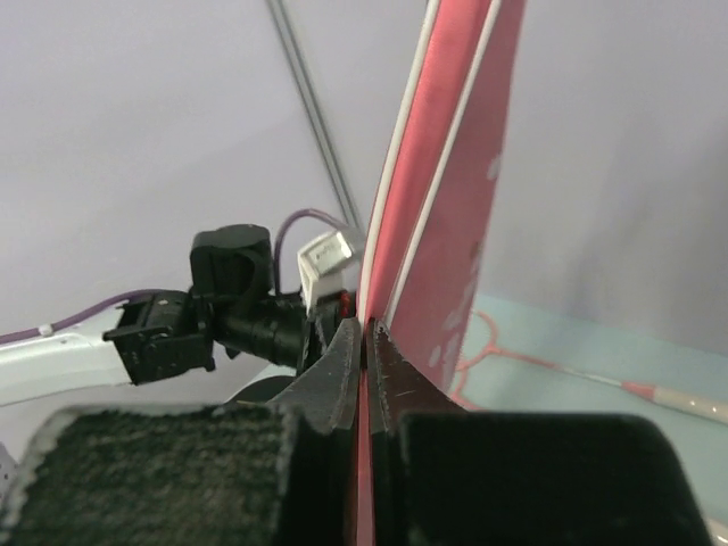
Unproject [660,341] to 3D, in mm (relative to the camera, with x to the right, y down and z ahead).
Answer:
(464, 105, 702)

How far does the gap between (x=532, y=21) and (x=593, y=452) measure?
26.38 inches

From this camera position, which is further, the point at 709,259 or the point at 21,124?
the point at 21,124

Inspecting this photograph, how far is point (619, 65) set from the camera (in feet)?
1.756

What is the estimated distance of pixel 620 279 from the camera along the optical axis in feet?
2.303

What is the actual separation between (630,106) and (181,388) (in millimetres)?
917

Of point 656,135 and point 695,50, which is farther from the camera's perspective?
point 656,135

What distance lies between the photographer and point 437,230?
15.3 centimetres

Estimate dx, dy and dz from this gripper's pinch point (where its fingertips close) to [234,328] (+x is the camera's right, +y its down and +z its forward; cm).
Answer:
(-12.1, 3.0, 25.5)

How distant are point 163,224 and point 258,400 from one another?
0.385m

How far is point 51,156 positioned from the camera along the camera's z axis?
69.2 cm

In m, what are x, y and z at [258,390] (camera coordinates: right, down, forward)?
(-0.224, 0.233, 0.903)

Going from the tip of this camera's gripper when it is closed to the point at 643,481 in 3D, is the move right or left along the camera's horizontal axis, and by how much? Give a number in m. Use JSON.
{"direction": "right", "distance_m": 0.020}

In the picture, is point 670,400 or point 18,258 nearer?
point 670,400

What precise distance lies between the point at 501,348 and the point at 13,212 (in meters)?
0.822

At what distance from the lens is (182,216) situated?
85.2 centimetres

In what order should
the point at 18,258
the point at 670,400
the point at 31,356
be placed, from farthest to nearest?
the point at 18,258
the point at 670,400
the point at 31,356

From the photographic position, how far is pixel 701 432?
56.8 centimetres

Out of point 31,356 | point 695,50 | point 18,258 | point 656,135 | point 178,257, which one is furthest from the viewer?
point 178,257

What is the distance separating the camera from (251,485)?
3.1cm

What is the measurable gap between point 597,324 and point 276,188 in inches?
27.40

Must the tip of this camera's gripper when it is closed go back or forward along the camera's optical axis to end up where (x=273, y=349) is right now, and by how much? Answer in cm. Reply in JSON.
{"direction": "forward", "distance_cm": 24.4}

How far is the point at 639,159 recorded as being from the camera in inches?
22.89

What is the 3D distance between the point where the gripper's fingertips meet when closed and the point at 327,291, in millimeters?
228

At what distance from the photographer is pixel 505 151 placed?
71.5 centimetres

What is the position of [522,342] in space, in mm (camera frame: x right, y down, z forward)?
(274, 119, 794)

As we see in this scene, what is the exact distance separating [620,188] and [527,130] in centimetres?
15.7
